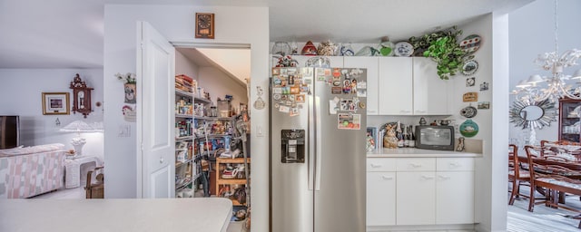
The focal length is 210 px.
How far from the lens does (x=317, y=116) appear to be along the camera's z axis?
6.40 feet

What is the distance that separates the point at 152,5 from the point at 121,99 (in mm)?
940

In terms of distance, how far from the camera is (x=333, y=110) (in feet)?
6.51

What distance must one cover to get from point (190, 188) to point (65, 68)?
167 inches

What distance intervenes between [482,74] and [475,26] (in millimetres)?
548

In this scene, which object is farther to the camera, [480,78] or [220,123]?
[220,123]

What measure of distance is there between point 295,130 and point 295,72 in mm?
546

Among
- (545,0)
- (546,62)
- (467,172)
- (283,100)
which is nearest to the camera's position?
(283,100)

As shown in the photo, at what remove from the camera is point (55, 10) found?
7.05ft

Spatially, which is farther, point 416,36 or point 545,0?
point 545,0

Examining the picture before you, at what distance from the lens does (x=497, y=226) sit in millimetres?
2225

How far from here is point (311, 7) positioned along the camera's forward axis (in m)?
2.04

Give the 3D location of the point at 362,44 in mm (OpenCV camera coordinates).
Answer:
(992, -979, 2932)

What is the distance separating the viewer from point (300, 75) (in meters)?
1.97

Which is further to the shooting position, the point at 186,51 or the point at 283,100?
the point at 186,51

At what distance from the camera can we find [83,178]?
4.05 m

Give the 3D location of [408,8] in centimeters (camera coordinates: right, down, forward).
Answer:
(115, -104, 206)

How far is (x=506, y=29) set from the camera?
7.23 feet

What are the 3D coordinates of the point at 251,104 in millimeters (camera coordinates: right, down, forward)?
(-390, -112, 2105)

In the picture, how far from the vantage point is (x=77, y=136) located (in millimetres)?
4582

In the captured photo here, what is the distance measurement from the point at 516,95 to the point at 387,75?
16.1 feet

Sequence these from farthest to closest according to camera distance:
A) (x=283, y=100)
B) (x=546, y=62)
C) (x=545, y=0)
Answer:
(x=545, y=0), (x=546, y=62), (x=283, y=100)

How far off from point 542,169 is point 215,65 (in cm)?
535
